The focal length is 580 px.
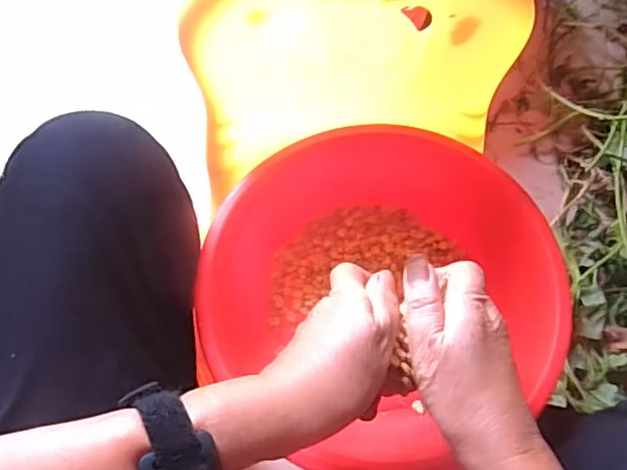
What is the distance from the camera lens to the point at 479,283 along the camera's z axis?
0.366m

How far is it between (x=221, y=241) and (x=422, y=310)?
0.611 ft

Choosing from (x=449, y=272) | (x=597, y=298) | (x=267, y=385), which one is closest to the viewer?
(x=267, y=385)

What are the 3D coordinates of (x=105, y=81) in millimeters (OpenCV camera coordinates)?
(-413, -303, 1153)

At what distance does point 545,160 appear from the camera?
0.863m

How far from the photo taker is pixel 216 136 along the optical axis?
513 mm

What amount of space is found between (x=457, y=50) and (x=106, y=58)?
91.0 centimetres

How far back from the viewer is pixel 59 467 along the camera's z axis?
0.249 meters

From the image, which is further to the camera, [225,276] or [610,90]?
[610,90]

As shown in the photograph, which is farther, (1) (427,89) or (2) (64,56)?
(2) (64,56)

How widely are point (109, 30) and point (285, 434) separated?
41.42 inches

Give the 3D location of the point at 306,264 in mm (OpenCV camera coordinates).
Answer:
(-7, 27, 547)

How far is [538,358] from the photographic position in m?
0.430

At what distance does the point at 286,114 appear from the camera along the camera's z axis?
513 millimetres

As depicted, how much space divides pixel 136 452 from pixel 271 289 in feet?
0.918

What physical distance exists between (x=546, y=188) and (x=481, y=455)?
60.6cm

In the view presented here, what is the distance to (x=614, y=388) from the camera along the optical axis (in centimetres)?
73.7

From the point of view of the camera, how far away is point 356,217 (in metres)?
0.553

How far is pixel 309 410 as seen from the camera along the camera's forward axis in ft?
0.990

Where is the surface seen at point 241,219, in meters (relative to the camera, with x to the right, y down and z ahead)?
(-0.059, -0.013, 0.482)

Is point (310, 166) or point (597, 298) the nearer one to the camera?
point (310, 166)

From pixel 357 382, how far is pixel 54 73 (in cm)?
103.2

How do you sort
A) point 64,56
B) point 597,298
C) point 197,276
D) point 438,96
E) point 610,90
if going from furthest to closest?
point 64,56 → point 610,90 → point 597,298 → point 438,96 → point 197,276
